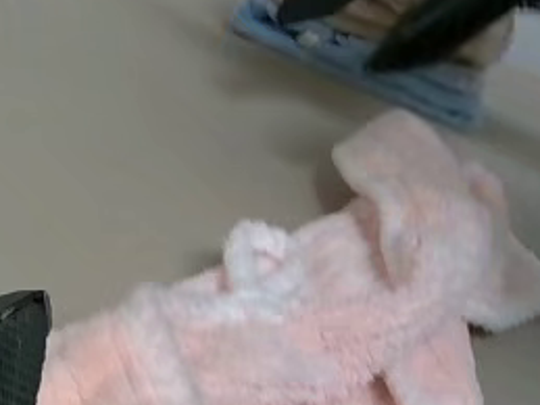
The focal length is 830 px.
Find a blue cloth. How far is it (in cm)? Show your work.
Position in the image: (445, 92)
Opposite edges: (234, 14), (483, 105)
Apparent size = √((483 - 234)² + (105 - 14)²) = 265 px
True size ≈ 16.3 cm
Distance from the camera = focal length × true size / apparent size = 830 × 16.3 / 265 = 51.1 cm
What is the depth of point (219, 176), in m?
0.33
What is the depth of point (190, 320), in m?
0.23
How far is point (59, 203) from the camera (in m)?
0.27
